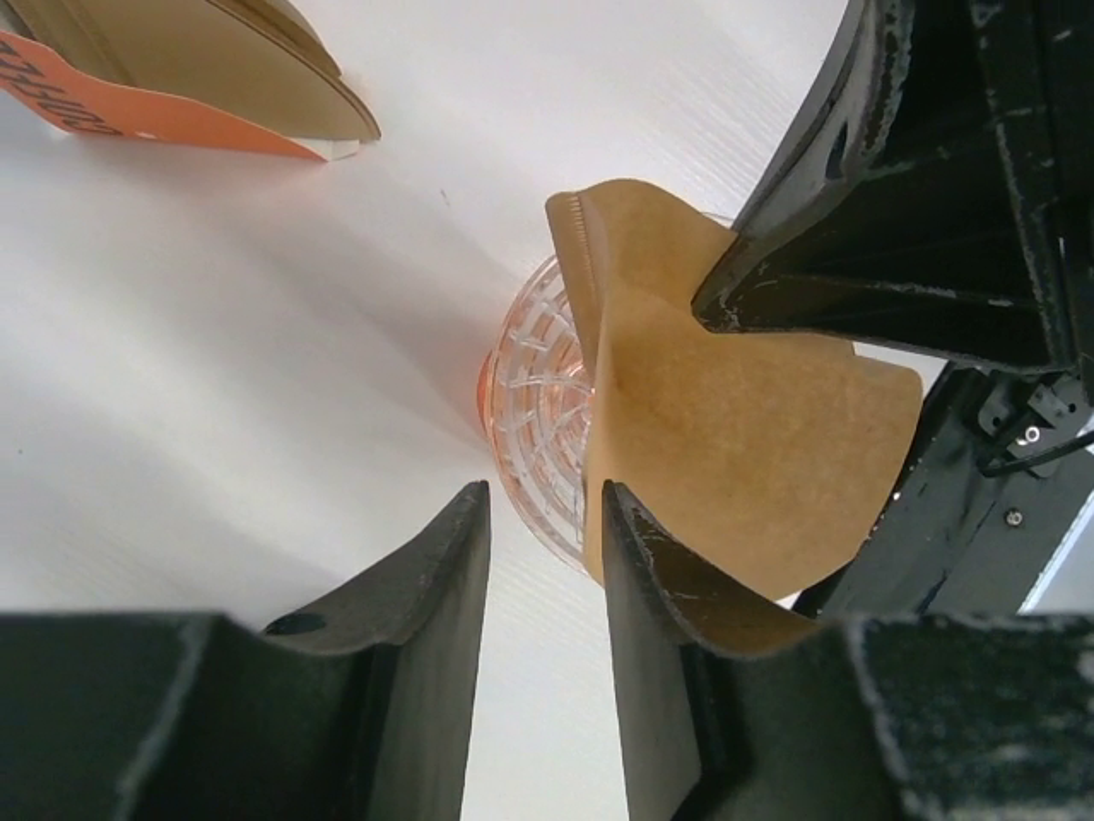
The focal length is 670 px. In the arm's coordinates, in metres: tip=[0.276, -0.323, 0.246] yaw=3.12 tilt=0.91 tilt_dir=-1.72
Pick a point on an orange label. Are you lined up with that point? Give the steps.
Orange label: pixel (81, 103)
Where the gripper would land if lowered vertically: (523, 481)
Gap right in the image ≈ -0.177 m
Gap up in the image ≈ 0.159 m
Image right, in the arm's axes = (cos(yaw), sin(yaw)) = (cos(3.12), sin(3.12)) = (-1.000, 0.022)
Image up, in the arm's axes = (-sin(yaw), cos(yaw)) = (-0.022, -1.000)
Move = gap right × image right + gap up × image up = -0.177 × (-1.000, 0.022) + 0.159 × (-0.022, -1.000) = (0.174, -0.163) m
Target = tip + move = (0.276, -0.323) + (0.174, -0.163) = (0.450, -0.486) m
Distance to move = √(0.174² + (-0.163)²) = 0.238 m
Lined up (within 0.02 m)? 0.238 ≥ 0.02, so no
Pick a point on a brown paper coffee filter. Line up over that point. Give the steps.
Brown paper coffee filter: pixel (761, 443)
Where the gripper would land if lowered vertically: (523, 481)
Gap right in the image ≈ 0.063 m
Gap up in the image ≈ 0.010 m
Image right, in the arm's axes = (cos(yaw), sin(yaw)) = (cos(3.12), sin(3.12)) = (-1.000, 0.022)
Image up, in the arm's axes = (-sin(yaw), cos(yaw)) = (-0.022, -1.000)
Move = gap right × image right + gap up × image up = 0.063 × (-1.000, 0.022) + 0.010 × (-0.022, -1.000) = (-0.063, -0.009) m
Target = tip + move = (0.276, -0.323) + (-0.063, -0.009) = (0.213, -0.332) m
Distance to move = √((-0.063)² + (-0.009)²) = 0.064 m
Lined up before the move (within 0.02 m)? 0.064 ≥ 0.02, so no
